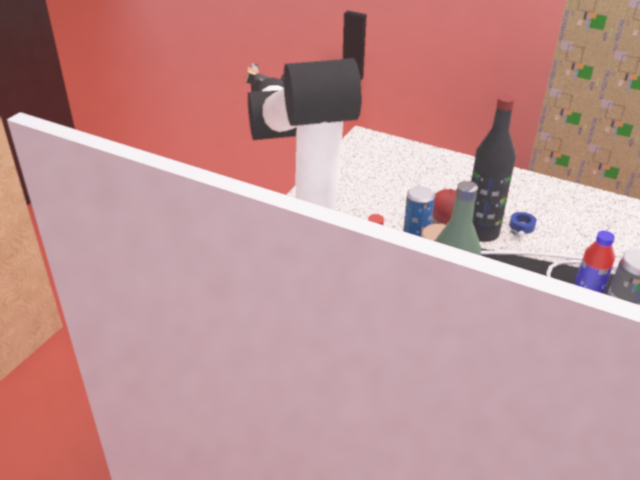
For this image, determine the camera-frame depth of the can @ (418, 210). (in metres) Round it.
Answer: 1.3
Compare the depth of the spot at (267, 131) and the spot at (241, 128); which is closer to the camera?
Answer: spot at (267, 131)
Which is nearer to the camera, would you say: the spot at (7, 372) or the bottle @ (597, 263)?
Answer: bottle @ (597, 263)
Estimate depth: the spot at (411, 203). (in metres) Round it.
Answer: 1.3
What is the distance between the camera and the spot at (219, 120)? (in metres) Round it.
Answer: 3.3
